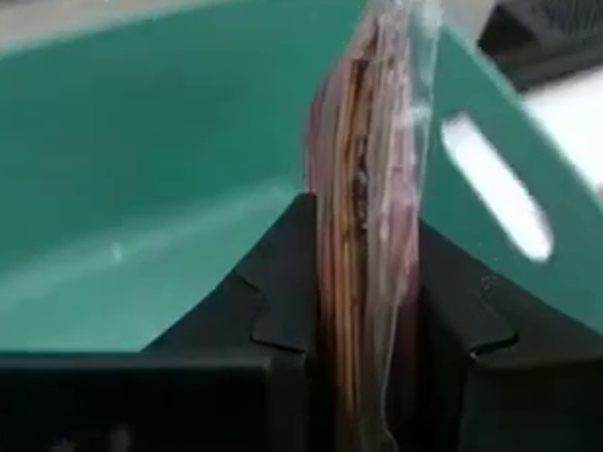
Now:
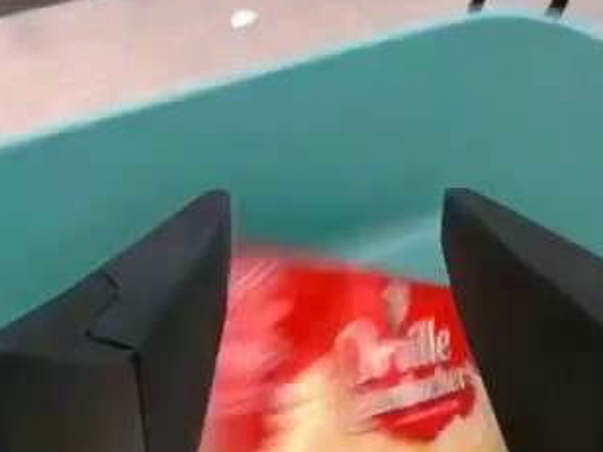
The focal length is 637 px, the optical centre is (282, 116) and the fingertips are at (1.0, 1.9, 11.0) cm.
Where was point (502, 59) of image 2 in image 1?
[327, 25]
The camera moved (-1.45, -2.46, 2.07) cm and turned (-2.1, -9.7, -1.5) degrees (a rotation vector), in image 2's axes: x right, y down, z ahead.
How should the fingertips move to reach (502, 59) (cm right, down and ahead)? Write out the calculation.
In image 1: (327, 25)
Lens distortion: small
Corrected for the turn = (327, 25) rotated by (2.1, 9.7, 1.5) degrees = (441, 1)
Parallax in x = 441 - 502 = -61 px
Pixels from centre = 441 - 282 = 159 px
Depth = (focal length * move right - pixels from centre * move ahead) / parallax = (637 * (-1.45) - 159 * 2.07) / (-61) = (-923.65 - 329.13) / (-61) = -1252.78 / (-61) = 20.5 cm
Right of the camera = (x - centre x) * depth / focal length = (502 - 282) * 20.5 / 637 = 7.1 cm
Down from the camera = (y - centre y) * depth / focal length = (59 - 116) * 20.5 / 637 = -1.8 cm
From the fingertips = (right, down, depth) - fingertips = (7.1, -1.8, 20.5) - (1.0, 1.9, 11.0) = (6.1, -3.7, 9.5) cm
Between the fingers? no
